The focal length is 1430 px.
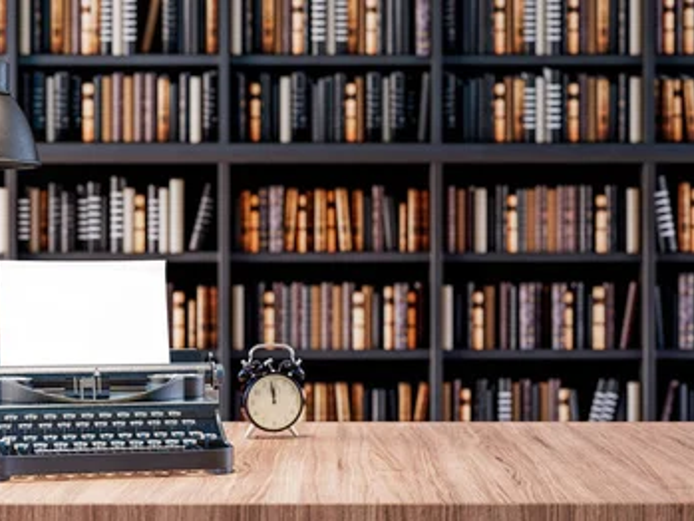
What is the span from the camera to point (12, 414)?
6.56ft

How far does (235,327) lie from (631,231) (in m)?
1.34

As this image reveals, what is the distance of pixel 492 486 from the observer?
1840 mm

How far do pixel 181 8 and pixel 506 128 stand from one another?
1.14m

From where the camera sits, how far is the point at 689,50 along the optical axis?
4.73 m

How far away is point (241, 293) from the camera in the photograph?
185 inches

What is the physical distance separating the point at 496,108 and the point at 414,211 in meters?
0.43

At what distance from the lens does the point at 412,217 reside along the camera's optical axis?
15.4 feet

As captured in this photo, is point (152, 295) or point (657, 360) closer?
point (152, 295)

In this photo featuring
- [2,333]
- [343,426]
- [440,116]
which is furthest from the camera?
[440,116]

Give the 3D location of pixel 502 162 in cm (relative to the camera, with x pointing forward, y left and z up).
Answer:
(465, -50, 32)

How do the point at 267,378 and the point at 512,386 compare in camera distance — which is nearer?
the point at 267,378

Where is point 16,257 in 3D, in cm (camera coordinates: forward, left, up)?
(468, 108, 1)

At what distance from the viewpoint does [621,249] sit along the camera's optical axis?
188 inches

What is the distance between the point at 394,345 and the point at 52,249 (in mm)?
1171

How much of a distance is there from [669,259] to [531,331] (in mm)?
508

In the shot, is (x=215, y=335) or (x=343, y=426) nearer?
(x=343, y=426)

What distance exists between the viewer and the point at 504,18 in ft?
15.5

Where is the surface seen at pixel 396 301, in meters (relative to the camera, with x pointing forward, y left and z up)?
(4.73, -0.16, -0.13)

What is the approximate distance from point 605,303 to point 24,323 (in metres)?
2.92

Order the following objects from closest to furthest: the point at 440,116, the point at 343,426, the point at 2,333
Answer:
the point at 2,333, the point at 343,426, the point at 440,116

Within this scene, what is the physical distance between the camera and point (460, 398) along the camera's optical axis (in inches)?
187

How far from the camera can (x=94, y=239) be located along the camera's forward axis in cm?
471
